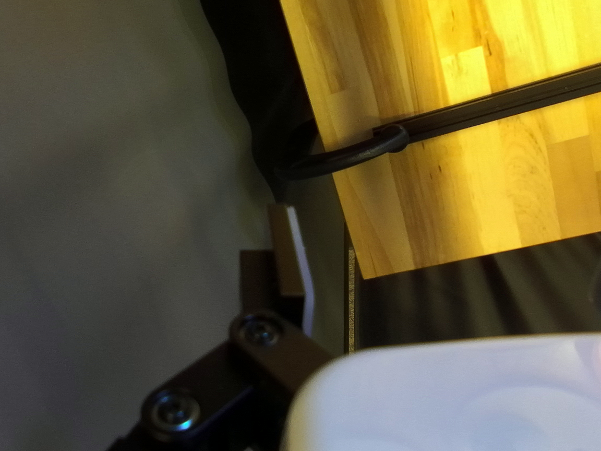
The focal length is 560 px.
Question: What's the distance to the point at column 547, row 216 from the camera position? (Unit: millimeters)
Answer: The point at column 547, row 216 sits about 539 millimetres away.

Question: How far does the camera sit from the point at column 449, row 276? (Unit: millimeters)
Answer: Its depth is about 553 millimetres.

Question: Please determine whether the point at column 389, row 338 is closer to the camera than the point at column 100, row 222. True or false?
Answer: false

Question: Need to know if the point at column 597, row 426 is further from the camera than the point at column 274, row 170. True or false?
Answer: false

